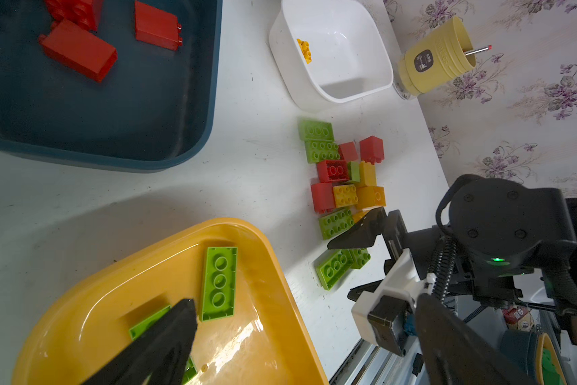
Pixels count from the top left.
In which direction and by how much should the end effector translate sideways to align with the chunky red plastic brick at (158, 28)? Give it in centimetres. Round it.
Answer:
16cm left.
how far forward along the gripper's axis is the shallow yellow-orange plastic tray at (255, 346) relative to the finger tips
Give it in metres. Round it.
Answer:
0.09m.
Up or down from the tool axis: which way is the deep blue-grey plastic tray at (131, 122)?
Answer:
Up.
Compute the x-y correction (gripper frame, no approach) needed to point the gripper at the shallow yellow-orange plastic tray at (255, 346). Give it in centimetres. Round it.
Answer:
6cm left / 18cm down.
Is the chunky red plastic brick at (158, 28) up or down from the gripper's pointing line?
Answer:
Up.
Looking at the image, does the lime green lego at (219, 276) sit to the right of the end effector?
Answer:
No.
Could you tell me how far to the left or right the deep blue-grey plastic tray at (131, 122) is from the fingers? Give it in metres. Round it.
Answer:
0.17m left.
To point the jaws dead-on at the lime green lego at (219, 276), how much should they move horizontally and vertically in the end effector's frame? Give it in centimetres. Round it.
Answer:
9cm left / 10cm down.
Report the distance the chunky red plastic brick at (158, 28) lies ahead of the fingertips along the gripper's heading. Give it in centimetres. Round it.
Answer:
23cm.
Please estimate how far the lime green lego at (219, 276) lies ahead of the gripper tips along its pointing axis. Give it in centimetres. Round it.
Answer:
11cm.
